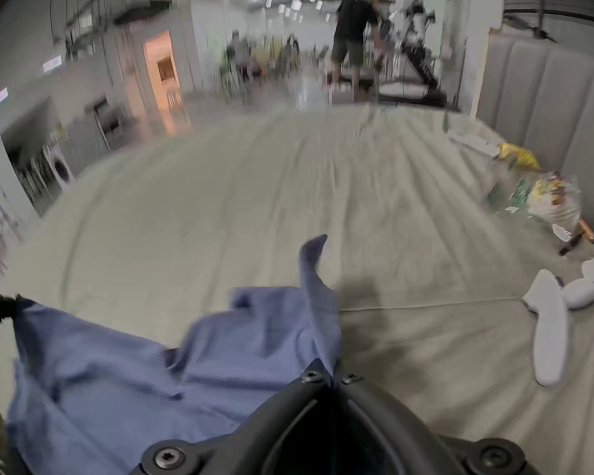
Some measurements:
In terms of depth, which comes first from the camera: the spot at 395,248 or the spot at 516,401?
a: the spot at 395,248
b: the spot at 516,401
Answer: b
How far away from the viewer does the spot at 139,180 sit?
a: 2019 millimetres
b: 1065 millimetres
c: 562 millimetres
Answer: c
Relative to the camera, is the spot at 311,206 farther off than the spot at 272,163?
a: No
b: Yes
Answer: a
Estimate how far from the lens the spot at 318,95 is.
a: 3313 millimetres
b: 7021 millimetres
Answer: a
Find the distance between the spot at 270,92 and the camera.
a: 7955 millimetres
b: 2020 millimetres
c: 4009 millimetres
Answer: c
How distant is the spot at 139,180 from the spot at 395,248?
a: 988 millimetres
b: 660 millimetres
c: 440 millimetres
d: 294 millimetres
Answer: b
Please estimate how far the spot at 272,163 lies from the spot at 270,92.
a: 2163 millimetres
b: 4457 millimetres
Answer: b
